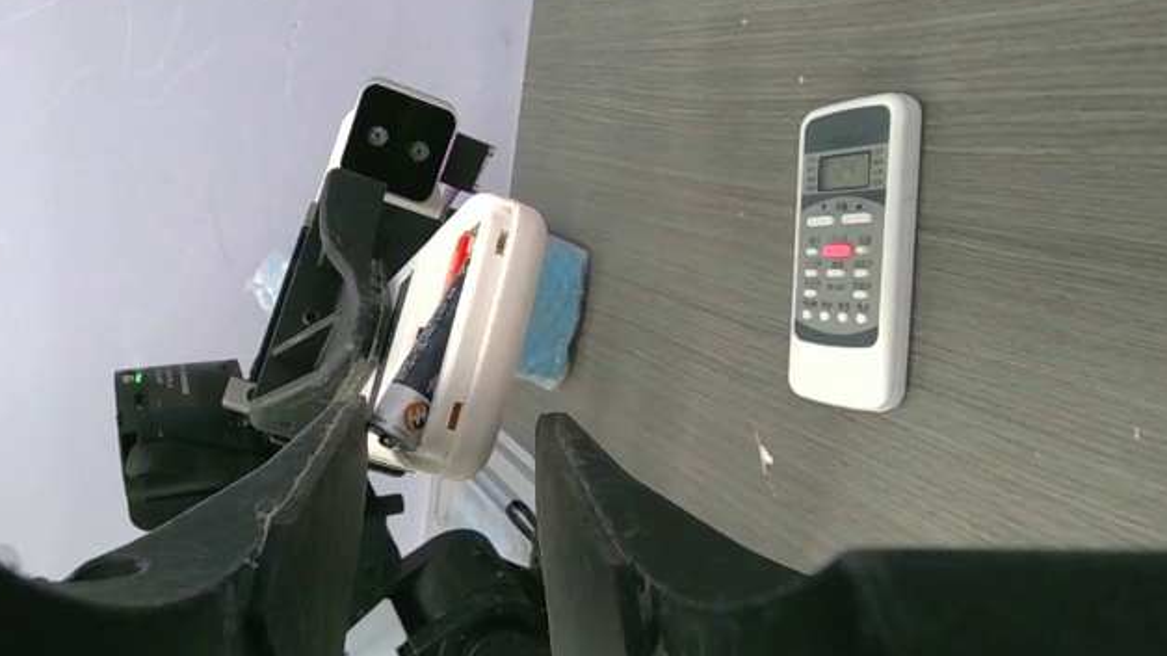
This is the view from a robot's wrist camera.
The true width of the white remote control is 5.0 cm.
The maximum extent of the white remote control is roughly 13.4 cm.
